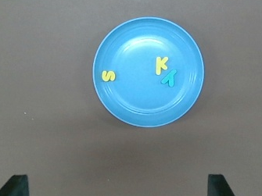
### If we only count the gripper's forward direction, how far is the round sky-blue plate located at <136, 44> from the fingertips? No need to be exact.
16 inches

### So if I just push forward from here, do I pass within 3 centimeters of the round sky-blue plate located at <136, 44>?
no

